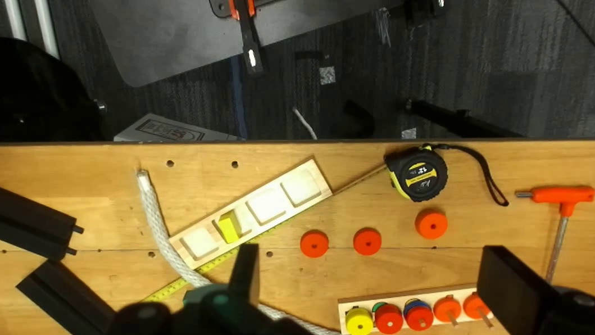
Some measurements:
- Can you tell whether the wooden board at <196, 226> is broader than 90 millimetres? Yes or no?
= no
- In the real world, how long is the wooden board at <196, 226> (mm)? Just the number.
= 219
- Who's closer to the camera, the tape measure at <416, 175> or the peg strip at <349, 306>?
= tape measure
